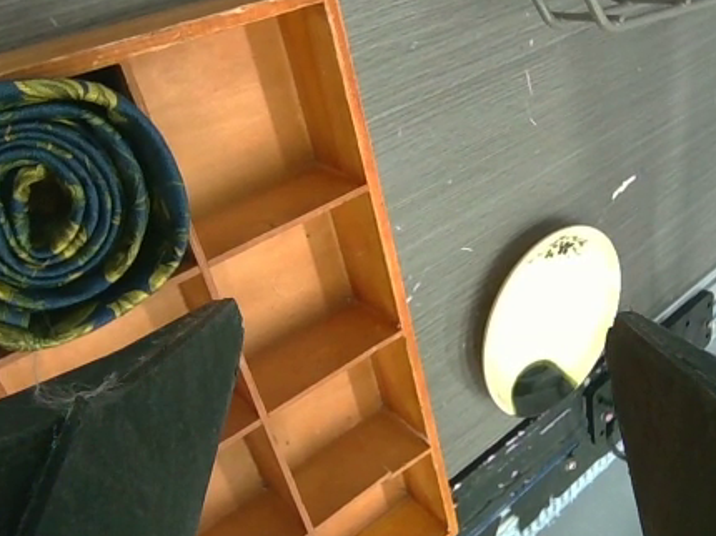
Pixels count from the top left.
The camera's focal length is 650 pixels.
**For alignment with the orange-brown wooden compartment tray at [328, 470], is a rightward move of the end effector required?**
no

**How far forward until the jaws are level with the orange-brown wooden compartment tray in centimetres? A rough figure will do. Spell it out.**
five centimetres

